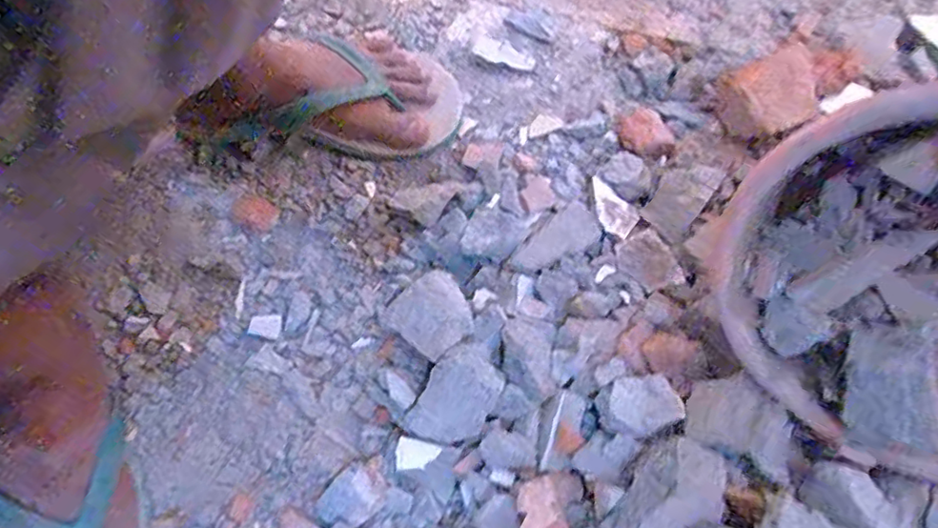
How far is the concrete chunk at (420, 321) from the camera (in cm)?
46.6
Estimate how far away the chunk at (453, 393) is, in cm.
43.8
